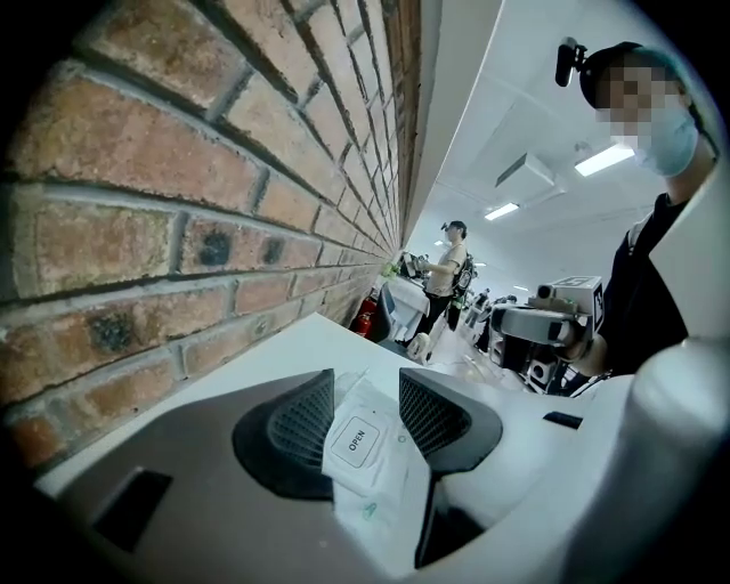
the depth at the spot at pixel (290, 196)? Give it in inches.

Depth: 7.2 in.

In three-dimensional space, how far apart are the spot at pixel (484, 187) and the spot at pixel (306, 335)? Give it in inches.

Around 163.3 in, point to point.

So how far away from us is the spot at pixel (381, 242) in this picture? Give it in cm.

Its depth is about 104.1 cm.

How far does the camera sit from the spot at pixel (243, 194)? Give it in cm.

Somewhere near 12.4 cm.

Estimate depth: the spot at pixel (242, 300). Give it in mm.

181 mm from the camera.

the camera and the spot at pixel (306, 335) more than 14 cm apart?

Yep.

